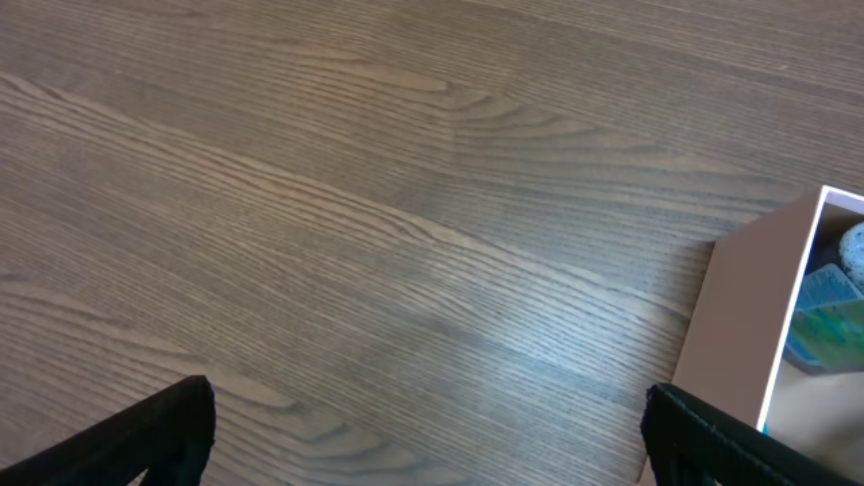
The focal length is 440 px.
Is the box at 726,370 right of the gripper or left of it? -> The answer is right.
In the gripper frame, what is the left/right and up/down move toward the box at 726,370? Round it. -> Move 6 in right and 4 in down.
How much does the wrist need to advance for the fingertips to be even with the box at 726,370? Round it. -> Roughly 5 in ahead of the tips.
